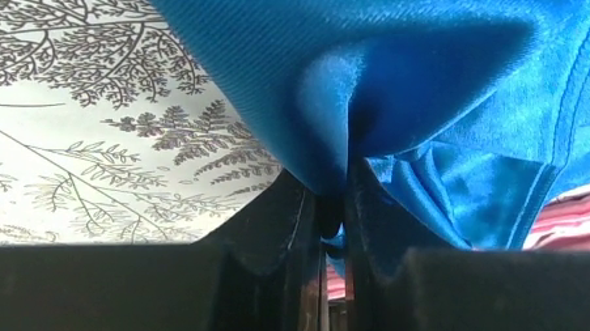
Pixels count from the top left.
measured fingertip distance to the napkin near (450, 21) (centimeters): 7.2
